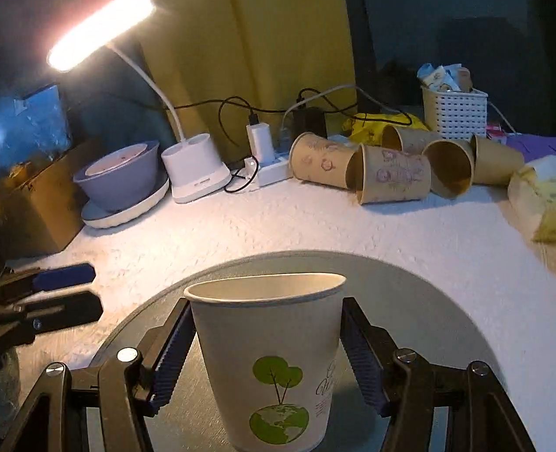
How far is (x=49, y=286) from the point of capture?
160 mm

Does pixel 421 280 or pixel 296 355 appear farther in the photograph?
pixel 421 280

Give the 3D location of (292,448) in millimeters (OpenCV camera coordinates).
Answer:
(8, 98, 89)

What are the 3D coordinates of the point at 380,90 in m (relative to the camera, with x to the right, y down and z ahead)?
(0.203, -0.265, 0.452)

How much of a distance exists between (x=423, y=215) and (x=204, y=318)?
0.27m

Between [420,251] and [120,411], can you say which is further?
[420,251]

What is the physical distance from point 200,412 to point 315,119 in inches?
15.72

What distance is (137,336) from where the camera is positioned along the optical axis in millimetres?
196

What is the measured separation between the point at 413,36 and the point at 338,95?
291 mm

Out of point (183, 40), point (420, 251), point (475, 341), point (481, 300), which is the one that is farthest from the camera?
point (183, 40)

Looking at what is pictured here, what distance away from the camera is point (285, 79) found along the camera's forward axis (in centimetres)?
38.6

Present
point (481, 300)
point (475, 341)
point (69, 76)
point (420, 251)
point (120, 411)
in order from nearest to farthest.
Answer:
1. point (120, 411)
2. point (475, 341)
3. point (481, 300)
4. point (420, 251)
5. point (69, 76)

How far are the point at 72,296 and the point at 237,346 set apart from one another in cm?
9.4

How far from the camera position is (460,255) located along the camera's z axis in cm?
21.1

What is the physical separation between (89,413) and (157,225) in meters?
0.27

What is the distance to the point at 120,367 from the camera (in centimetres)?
6.3

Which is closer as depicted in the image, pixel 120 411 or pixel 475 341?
pixel 120 411

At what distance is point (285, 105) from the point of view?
0.41 m

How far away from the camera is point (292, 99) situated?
40.6 centimetres

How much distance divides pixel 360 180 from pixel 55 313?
0.33 metres

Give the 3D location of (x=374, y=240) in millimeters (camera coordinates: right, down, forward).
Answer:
(96, 14, 257)

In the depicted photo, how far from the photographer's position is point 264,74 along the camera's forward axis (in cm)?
38.0

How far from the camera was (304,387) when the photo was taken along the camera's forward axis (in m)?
0.09
